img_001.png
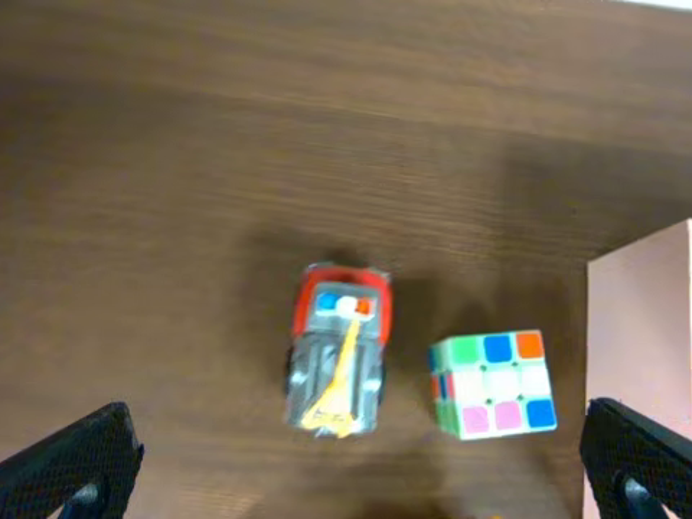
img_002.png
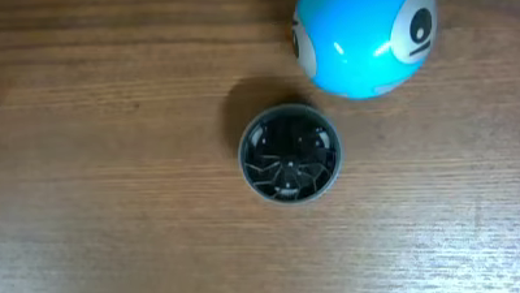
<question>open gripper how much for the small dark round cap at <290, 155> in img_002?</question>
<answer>5.0 cm</answer>
